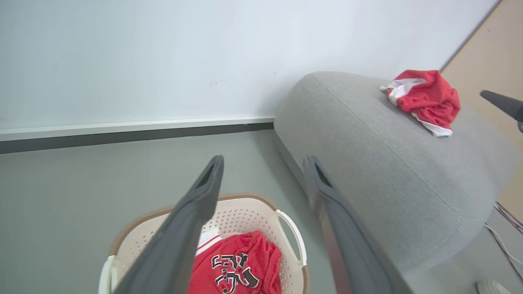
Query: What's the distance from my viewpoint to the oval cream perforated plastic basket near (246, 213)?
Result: Roughly 45.8 cm.
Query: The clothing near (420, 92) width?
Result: It's about 10.9 cm across.
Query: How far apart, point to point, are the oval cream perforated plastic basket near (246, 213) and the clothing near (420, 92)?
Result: My estimate is 52.8 cm.
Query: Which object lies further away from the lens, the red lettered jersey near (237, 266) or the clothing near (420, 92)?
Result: Looks like the clothing.
